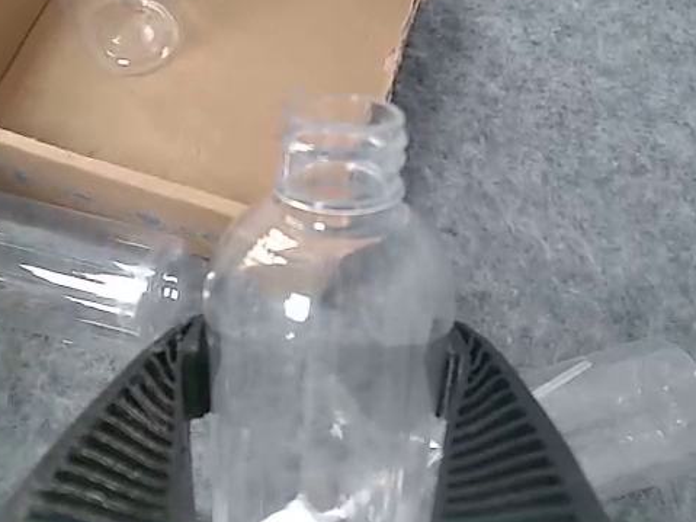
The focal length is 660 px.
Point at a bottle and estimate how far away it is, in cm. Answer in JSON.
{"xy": [10, 261], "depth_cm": 23.3}
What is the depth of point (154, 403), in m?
0.107
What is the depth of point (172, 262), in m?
0.234
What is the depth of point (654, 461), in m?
0.202
